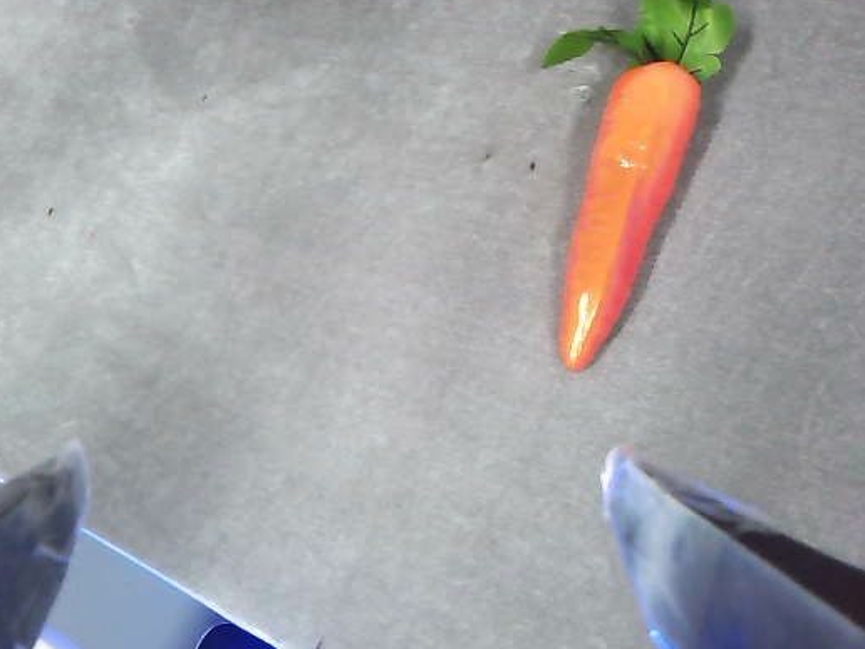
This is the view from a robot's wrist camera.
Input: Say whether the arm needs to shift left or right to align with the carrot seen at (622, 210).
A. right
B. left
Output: A
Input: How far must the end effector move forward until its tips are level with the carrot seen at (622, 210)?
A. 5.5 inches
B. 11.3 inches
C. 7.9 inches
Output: C
